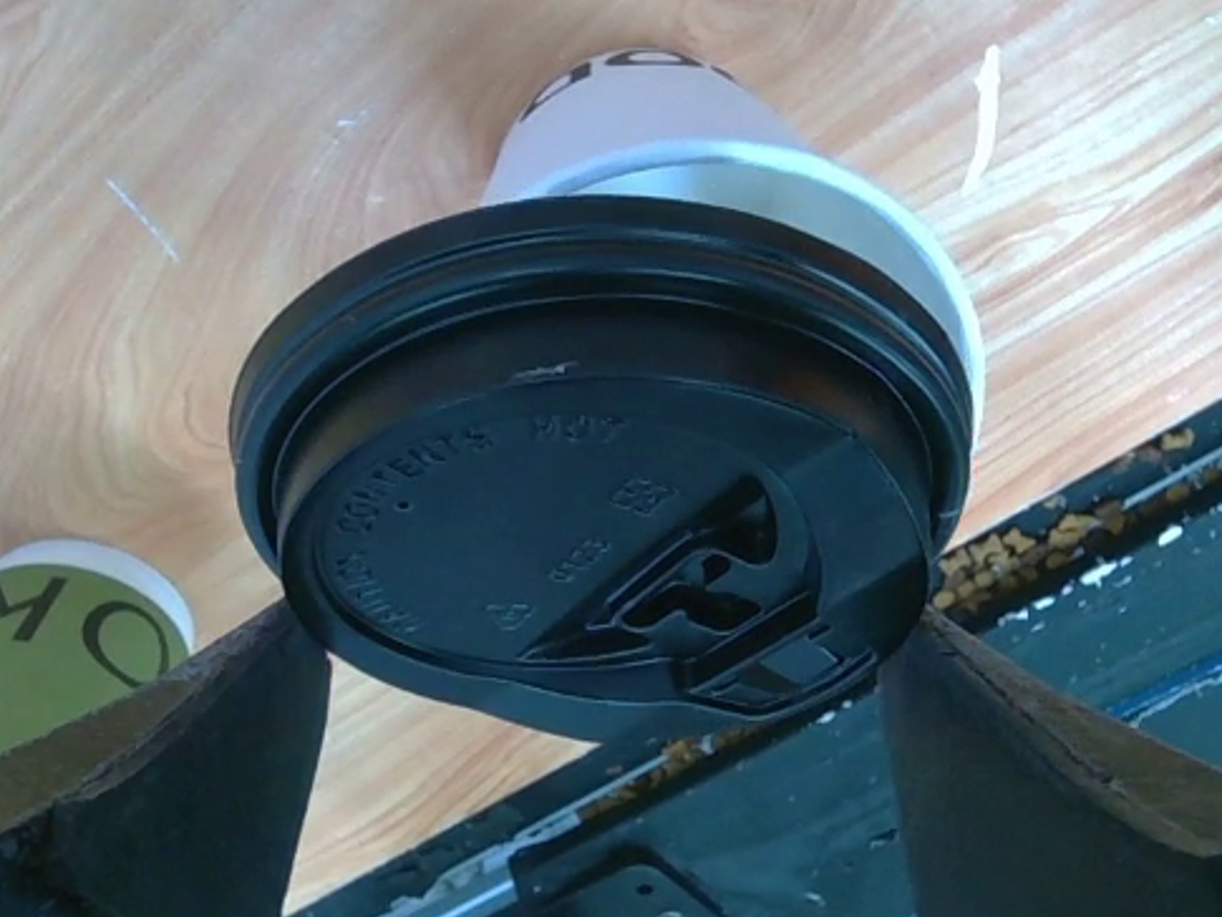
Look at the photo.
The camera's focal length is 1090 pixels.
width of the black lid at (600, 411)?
8.1 cm

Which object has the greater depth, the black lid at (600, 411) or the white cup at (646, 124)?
The white cup

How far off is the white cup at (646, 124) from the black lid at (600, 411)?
7.5 cm

